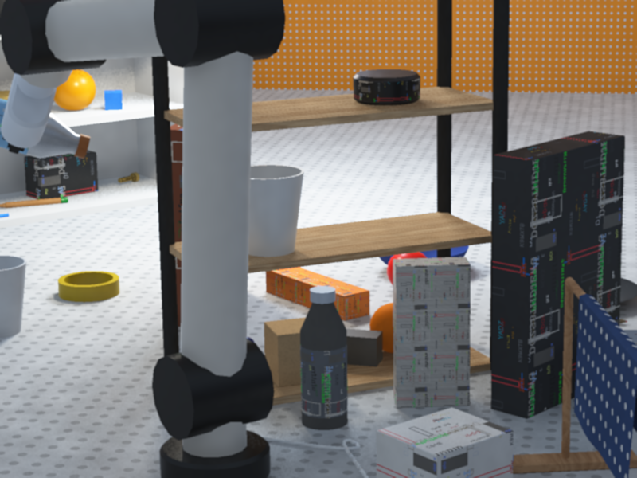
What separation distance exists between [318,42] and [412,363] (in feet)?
8.438

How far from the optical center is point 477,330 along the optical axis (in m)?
2.281

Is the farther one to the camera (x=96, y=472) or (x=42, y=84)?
(x=42, y=84)

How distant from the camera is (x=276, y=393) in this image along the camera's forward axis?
6.577 feet

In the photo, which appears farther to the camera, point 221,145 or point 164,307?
point 164,307

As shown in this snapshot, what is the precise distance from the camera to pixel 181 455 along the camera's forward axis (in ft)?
5.715

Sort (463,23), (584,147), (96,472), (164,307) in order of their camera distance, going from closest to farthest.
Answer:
(96,472)
(584,147)
(164,307)
(463,23)

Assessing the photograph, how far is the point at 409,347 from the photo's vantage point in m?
1.957

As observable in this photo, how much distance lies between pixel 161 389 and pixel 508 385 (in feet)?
1.458

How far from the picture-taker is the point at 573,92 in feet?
14.249

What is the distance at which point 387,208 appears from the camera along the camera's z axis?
3037mm

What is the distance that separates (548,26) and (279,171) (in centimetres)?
243.1

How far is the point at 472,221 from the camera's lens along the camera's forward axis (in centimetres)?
292.0

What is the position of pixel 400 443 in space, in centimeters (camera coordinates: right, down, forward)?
(8.3, 20.6, 162.8)

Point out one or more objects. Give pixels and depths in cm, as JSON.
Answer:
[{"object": "box", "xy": [431, 331], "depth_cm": 195.4}]

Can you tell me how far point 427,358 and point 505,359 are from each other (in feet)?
0.310

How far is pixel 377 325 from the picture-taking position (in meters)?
2.131

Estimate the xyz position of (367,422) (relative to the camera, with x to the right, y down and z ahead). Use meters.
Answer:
(0.059, 0.220, 1.929)
